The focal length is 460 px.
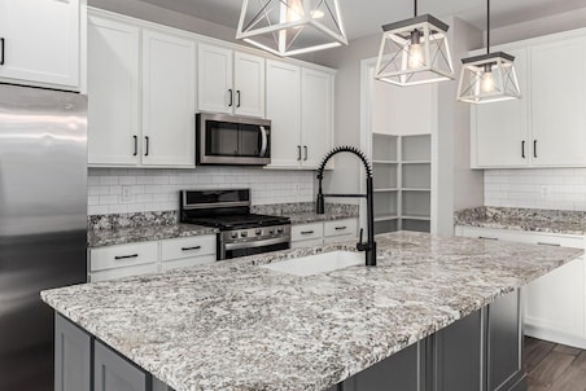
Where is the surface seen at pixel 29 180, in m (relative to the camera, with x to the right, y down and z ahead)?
(-1.39, -0.08, 2.33)

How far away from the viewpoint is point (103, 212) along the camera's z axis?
3.34 meters

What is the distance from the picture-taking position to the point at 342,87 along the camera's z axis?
4807 millimetres

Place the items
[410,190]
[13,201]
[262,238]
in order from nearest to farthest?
[13,201] → [262,238] → [410,190]

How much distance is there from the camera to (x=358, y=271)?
1.94m

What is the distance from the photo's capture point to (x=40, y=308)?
2426 millimetres

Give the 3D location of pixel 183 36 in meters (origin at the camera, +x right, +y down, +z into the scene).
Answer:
(-0.85, -1.23, 3.47)

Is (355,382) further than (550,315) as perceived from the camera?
No

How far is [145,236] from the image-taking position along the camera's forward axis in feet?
9.89

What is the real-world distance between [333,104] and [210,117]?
170 centimetres

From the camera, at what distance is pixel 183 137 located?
352 centimetres

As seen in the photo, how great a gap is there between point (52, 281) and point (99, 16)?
175 centimetres

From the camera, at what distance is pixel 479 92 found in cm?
239

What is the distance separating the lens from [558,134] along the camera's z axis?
379cm

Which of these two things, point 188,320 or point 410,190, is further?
point 410,190

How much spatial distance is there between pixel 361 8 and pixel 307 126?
1.24m

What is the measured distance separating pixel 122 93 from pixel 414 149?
3933mm

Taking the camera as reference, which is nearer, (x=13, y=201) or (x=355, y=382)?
(x=355, y=382)

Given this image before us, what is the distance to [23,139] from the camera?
90.9 inches

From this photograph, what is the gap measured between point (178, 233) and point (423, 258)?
1717 millimetres

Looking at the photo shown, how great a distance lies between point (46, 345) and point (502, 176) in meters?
4.01

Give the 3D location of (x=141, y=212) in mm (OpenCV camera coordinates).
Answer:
(-1196, 137, 3558)

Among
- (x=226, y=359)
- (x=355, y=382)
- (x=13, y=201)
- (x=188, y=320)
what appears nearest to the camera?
(x=226, y=359)
